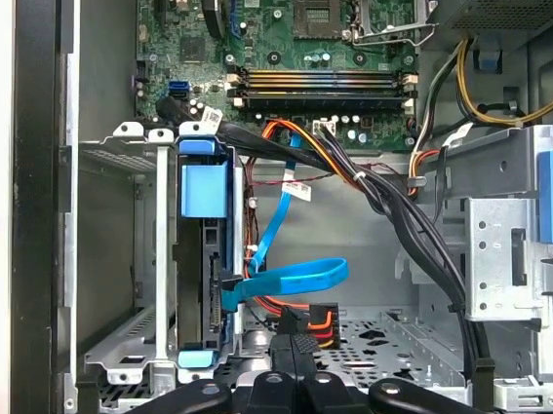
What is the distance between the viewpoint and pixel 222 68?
0.335 meters

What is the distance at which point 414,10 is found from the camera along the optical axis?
0.330m

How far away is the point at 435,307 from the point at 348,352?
0.306 feet

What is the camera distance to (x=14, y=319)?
171mm

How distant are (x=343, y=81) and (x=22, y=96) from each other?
9.49 inches

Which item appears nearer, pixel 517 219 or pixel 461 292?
pixel 517 219

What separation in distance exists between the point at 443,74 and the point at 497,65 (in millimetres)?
65

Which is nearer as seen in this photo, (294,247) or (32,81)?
(32,81)

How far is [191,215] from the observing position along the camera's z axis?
0.192m

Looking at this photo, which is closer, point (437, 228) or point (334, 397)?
point (334, 397)

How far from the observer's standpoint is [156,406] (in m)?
0.097

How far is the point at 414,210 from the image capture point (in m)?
0.262

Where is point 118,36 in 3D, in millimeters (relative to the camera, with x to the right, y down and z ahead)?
(-119, -129, 287)

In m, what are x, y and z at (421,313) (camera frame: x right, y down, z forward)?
(0.125, 0.091, 0.336)

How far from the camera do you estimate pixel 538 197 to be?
0.193 metres

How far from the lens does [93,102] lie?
23.5 cm

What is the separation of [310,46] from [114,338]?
0.909 ft

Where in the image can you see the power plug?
(315, 316)

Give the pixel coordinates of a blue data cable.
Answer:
[290, 279]
